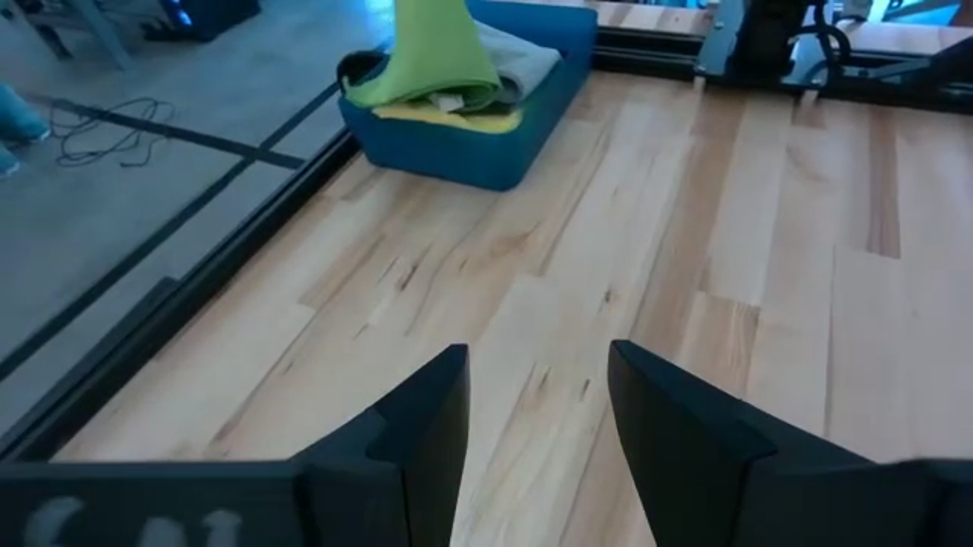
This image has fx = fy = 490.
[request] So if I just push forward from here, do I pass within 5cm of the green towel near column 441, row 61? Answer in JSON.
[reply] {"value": false}
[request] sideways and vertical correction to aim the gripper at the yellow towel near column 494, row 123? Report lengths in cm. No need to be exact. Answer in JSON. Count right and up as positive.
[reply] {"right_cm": -1, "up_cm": 4}
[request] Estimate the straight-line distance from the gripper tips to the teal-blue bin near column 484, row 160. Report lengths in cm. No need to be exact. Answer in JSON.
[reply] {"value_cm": 34}
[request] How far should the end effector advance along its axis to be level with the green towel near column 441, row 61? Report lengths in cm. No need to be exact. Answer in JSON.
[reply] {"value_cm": 33}
